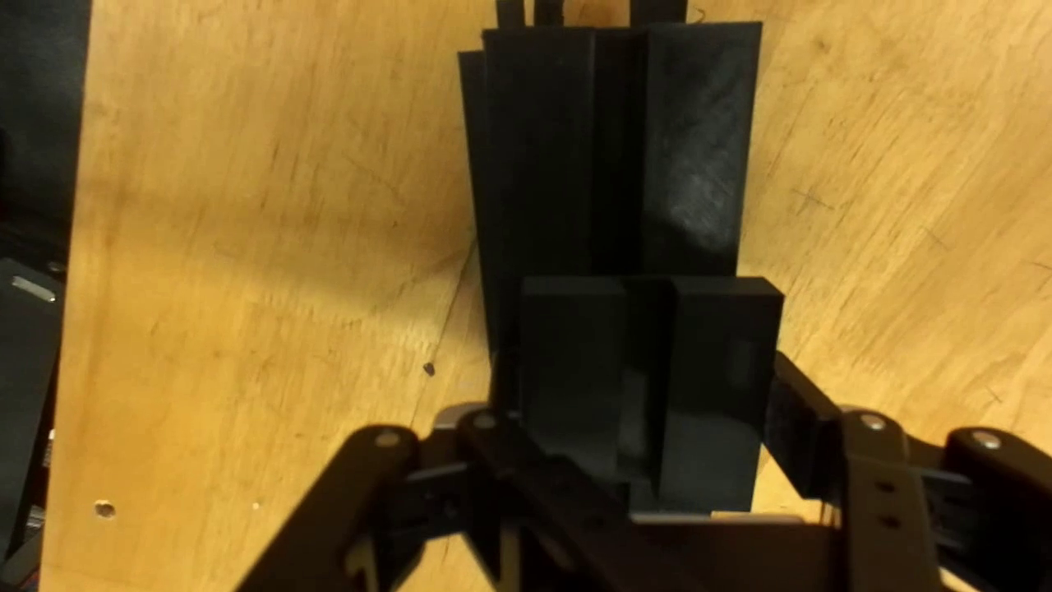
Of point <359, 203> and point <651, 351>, point <651, 351> is higher.
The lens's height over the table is 22.2 cm.
